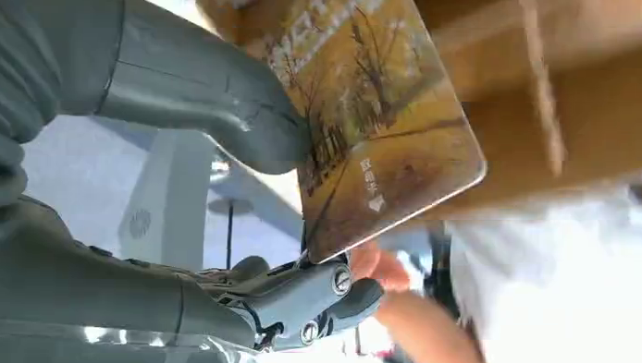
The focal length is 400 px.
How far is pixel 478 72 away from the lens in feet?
0.64

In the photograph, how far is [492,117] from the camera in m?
0.20

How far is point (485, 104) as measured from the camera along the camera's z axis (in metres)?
0.20

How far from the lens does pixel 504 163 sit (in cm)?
18.9

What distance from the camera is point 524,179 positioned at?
18.3 cm

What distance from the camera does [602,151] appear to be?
0.17 meters

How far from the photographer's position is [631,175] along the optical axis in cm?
16.6

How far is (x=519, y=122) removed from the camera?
0.19 m

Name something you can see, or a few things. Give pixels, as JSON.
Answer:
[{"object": "golden card", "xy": [378, 107]}]
